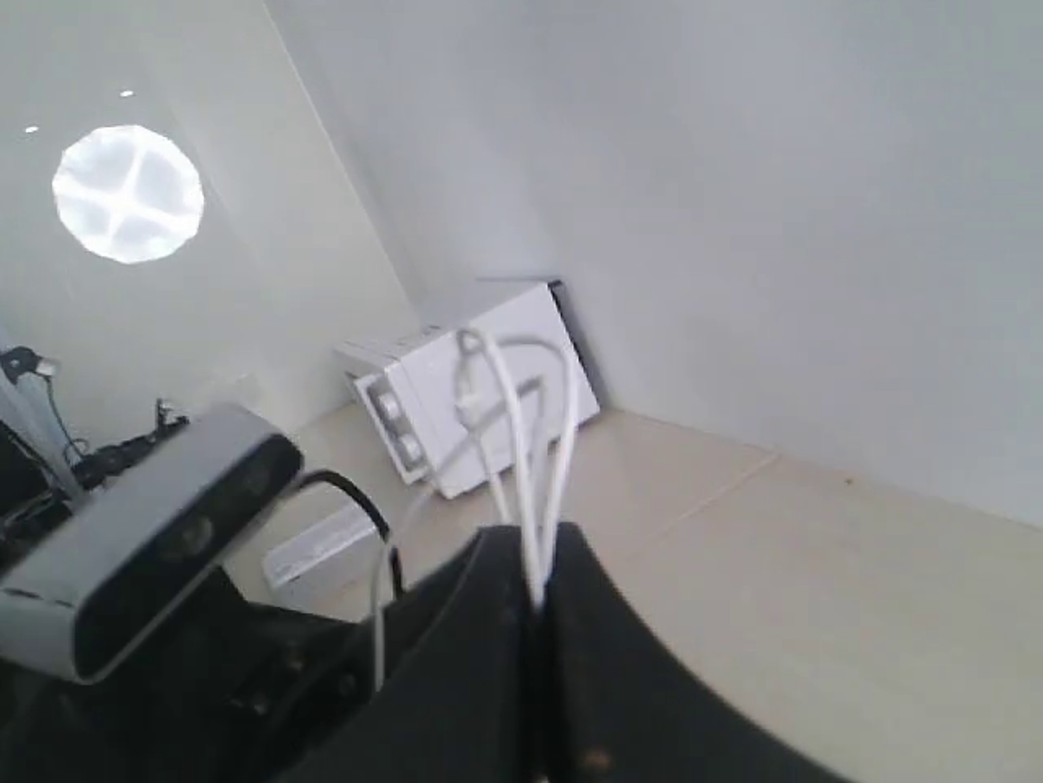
**Question:** How broad is the round lamp in metres? Format: JSON
**Answer:** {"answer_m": 0.32}

